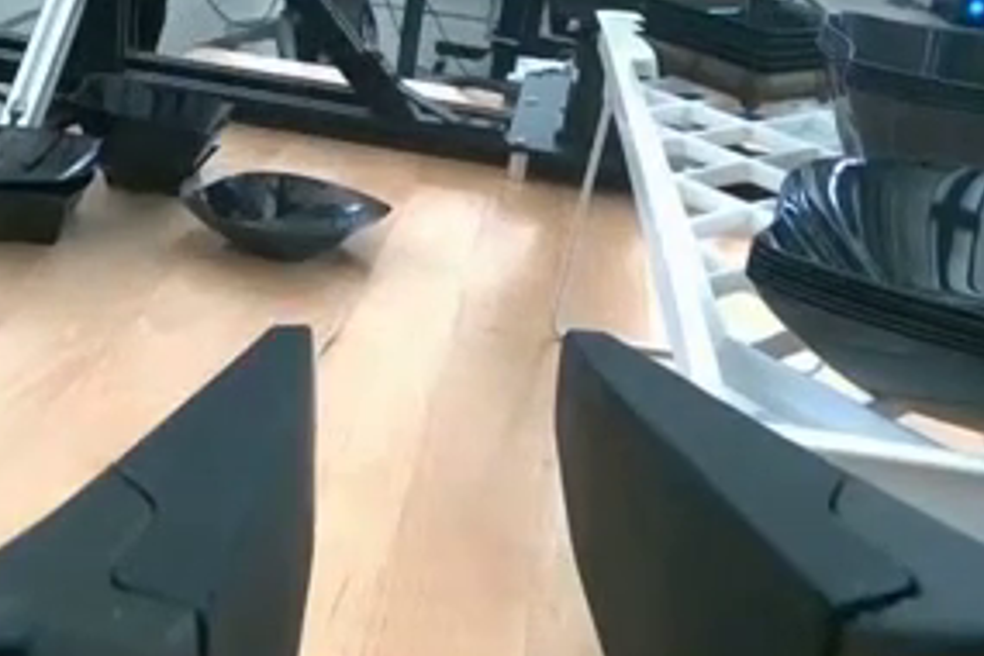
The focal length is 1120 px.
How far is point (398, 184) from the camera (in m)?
0.72
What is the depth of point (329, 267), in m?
0.58
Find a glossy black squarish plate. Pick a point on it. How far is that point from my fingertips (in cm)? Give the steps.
Where the fingertips would meet: pixel (440, 411), depth ≈ 10.9 cm
Glossy black squarish plate: pixel (288, 215), depth ≈ 60.1 cm
Ahead = object depth - fingertip depth = 60.1 - 10.9 = 49.2 cm
Right of the fingertips ≈ -3.4 cm
Down from the fingertips ≈ -2.1 cm
Distance = √(ahead² + right² + down²) = √(49.2² + (-3.4)² + (-2.1)²) = 49.4 cm
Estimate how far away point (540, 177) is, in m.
0.75
